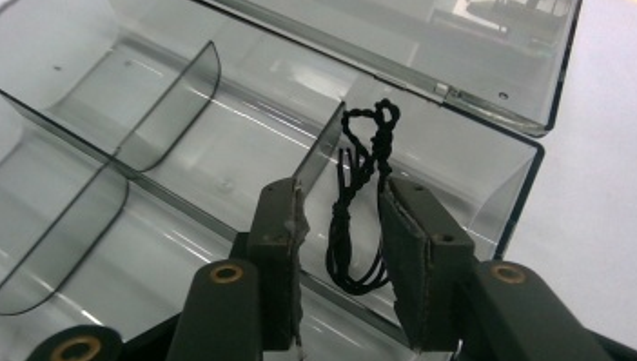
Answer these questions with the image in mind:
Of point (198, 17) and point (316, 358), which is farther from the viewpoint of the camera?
point (198, 17)

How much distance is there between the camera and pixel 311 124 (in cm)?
16.3

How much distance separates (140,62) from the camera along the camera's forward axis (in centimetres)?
17.9

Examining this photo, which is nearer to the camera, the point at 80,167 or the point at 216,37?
the point at 80,167

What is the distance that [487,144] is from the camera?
15.8 cm

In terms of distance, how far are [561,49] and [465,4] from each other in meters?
0.048

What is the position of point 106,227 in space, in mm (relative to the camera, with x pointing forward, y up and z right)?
(146, -18, -80)

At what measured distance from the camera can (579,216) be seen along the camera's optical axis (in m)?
0.148

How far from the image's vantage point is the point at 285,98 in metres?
0.168

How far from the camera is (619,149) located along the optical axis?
16.0 cm

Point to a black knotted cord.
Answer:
[342, 238]

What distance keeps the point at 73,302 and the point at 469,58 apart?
0.187m

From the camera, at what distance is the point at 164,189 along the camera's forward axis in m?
0.144

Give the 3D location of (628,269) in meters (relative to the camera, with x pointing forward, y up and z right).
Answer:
(0.140, -0.031, 0.109)

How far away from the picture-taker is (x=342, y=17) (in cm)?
19.0

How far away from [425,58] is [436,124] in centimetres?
3.7

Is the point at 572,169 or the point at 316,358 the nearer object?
the point at 316,358

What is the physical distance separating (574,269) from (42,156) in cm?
21.0

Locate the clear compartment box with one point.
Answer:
(60,144)
